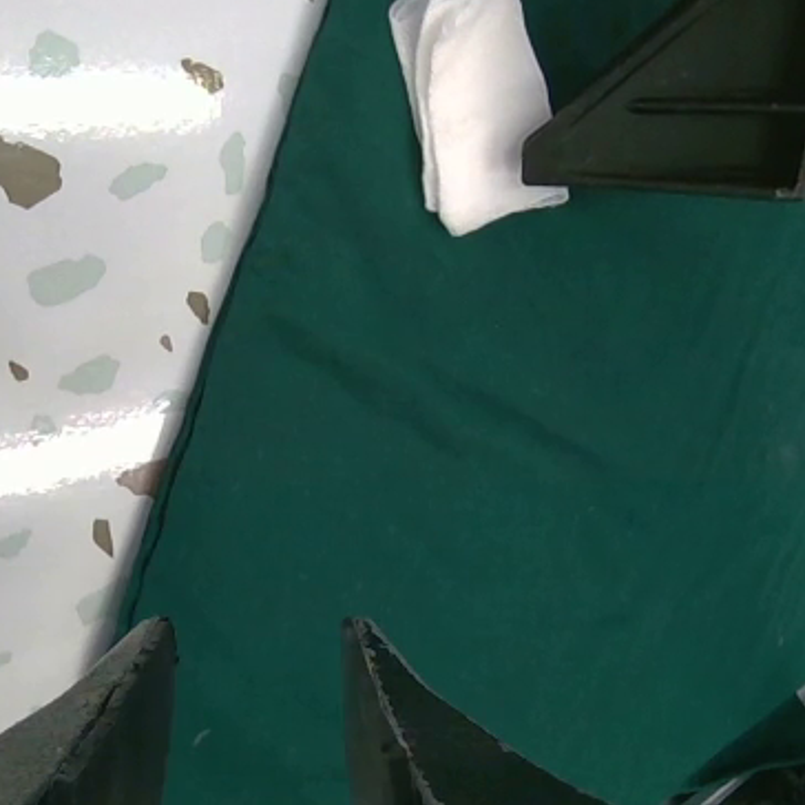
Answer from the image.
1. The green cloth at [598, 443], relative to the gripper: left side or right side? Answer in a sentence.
In the photo, the green cloth at [598, 443] is found to the right of the gripper.
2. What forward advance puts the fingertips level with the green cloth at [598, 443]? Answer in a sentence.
The gripper's remaining advance to be level with the green cloth at [598, 443] is 18.0 cm.
